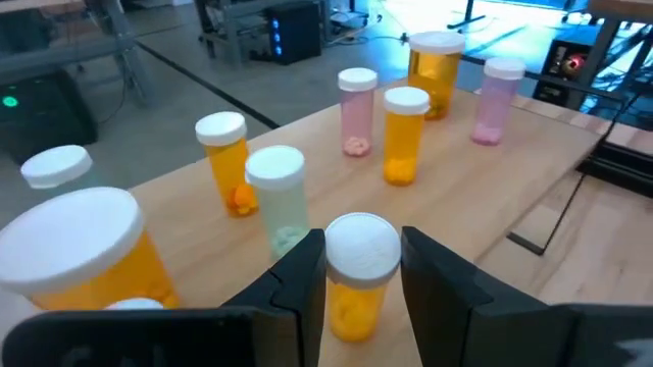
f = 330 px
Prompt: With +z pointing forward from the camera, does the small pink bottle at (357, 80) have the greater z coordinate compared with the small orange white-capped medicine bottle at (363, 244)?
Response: Yes

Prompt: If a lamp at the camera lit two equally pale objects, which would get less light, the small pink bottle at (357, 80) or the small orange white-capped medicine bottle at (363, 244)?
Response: The small pink bottle

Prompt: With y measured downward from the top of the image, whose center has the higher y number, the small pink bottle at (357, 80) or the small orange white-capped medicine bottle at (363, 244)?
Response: The small orange white-capped medicine bottle

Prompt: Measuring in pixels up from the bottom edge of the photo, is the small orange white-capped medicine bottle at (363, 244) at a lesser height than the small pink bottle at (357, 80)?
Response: Yes

